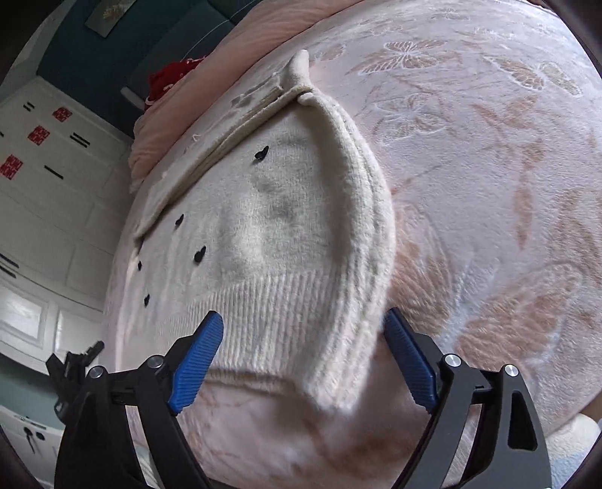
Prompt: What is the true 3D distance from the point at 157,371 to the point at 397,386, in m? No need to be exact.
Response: 0.11 m

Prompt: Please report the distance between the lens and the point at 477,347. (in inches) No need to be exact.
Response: 3 in

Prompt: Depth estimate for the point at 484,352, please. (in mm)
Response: 77 mm

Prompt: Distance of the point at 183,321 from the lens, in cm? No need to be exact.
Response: 21 cm

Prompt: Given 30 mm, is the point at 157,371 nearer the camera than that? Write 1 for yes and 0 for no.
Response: 0

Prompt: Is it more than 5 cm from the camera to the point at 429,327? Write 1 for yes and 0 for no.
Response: 1

